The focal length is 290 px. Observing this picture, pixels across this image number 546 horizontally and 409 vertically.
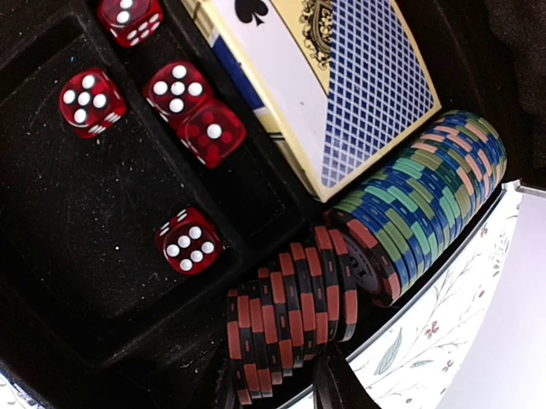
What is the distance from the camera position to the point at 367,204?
0.280 ft

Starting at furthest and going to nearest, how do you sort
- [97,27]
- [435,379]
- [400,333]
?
1. [435,379]
2. [400,333]
3. [97,27]

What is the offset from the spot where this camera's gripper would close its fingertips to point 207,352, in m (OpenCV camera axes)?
(-0.026, 0.002, 0.002)

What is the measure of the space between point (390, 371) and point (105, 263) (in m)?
0.17

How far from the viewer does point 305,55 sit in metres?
0.08

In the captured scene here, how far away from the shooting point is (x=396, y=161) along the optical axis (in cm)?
9.4

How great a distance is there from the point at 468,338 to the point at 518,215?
0.11 metres

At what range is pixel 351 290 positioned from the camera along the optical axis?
7.8cm

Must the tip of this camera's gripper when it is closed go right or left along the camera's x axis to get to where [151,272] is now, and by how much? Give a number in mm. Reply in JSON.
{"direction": "left", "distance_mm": 41}

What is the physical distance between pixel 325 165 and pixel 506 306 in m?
0.23

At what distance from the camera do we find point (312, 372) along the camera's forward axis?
7.9 cm

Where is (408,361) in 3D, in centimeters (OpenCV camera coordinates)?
(8.8, 10.4, 15.9)

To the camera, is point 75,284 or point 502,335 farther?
point 502,335

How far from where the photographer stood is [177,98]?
2.94 inches

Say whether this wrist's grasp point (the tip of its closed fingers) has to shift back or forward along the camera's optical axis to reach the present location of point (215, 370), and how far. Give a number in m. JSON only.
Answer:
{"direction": "back", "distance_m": 0.025}

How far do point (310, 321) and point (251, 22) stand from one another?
8.4cm

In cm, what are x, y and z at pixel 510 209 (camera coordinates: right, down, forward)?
(18.2, 0.4, 17.4)

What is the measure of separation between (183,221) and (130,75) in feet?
0.15

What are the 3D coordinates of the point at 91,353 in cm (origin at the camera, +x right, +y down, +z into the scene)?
(-6.2, 5.1, 7.7)

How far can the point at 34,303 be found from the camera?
68mm

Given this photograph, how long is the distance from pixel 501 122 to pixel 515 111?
0.036 feet

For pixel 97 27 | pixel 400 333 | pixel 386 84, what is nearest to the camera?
pixel 97 27

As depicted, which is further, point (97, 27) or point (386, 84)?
point (386, 84)

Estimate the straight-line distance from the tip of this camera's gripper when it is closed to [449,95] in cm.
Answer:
11.7

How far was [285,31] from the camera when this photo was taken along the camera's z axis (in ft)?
0.24

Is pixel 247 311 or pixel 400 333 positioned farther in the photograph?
pixel 400 333

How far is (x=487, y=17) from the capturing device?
7.7 cm
